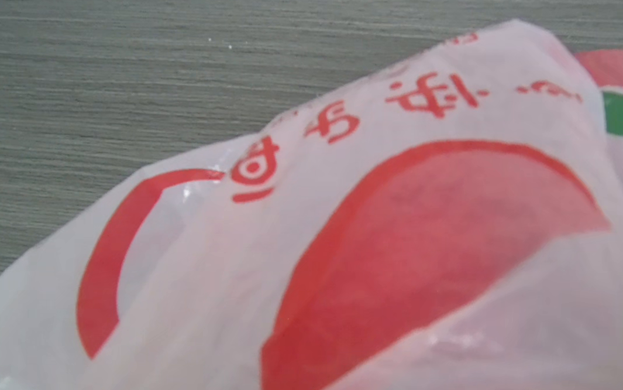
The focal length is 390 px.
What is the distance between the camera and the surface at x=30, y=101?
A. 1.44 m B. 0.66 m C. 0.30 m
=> C
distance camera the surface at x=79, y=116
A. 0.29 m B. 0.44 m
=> A
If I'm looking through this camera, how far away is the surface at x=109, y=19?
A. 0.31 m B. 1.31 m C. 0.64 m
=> A
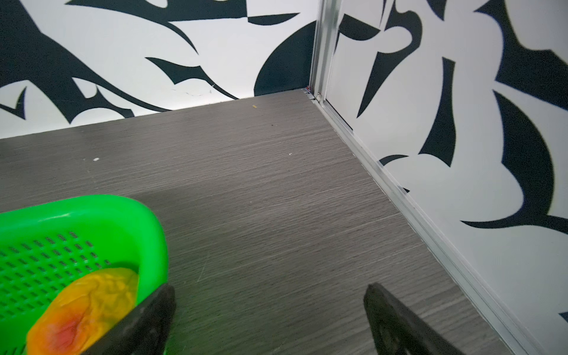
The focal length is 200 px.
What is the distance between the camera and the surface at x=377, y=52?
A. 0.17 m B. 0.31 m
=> B
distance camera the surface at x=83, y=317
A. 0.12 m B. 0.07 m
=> A
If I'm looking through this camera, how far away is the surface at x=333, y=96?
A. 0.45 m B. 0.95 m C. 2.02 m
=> A
